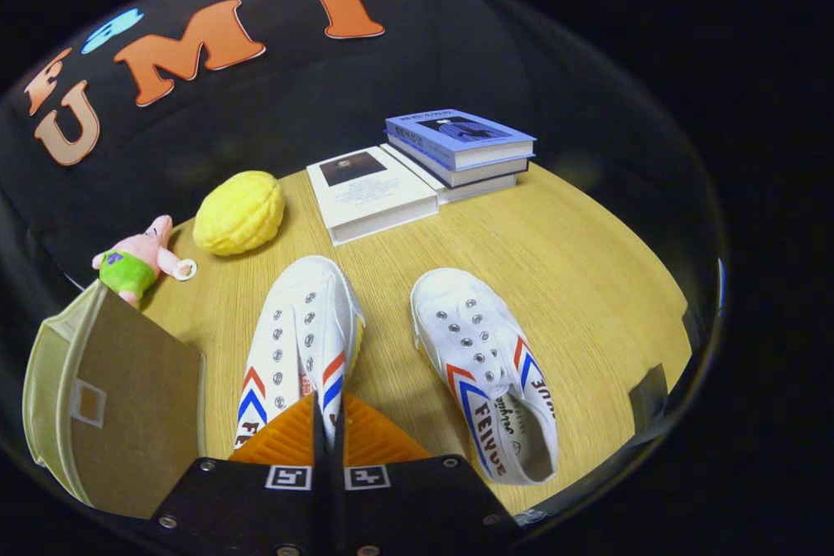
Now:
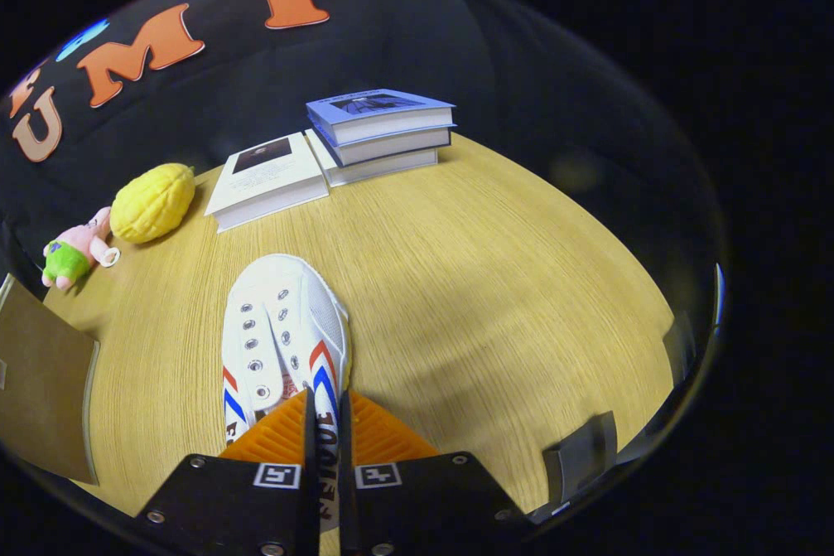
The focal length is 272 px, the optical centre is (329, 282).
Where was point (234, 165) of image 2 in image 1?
[323, 177]
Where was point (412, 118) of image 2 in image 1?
[506, 149]
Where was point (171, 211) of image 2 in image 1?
[272, 222]
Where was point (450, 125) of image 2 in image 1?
[530, 155]
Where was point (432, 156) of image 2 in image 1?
[512, 179]
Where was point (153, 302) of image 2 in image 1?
hidden
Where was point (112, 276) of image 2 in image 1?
[196, 289]
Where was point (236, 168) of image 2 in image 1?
[329, 181]
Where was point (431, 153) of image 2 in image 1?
[511, 177]
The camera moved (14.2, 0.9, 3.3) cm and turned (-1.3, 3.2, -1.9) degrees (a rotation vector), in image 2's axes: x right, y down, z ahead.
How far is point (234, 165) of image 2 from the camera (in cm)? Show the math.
Same point in image 1: (323, 177)
Lens distortion: too large to triangulate
Estimated depth ≈ 44.0 cm
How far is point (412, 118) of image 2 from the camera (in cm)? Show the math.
Same point in image 1: (506, 149)
Lens distortion: too large to triangulate
Estimated depth ≈ 26.0 cm
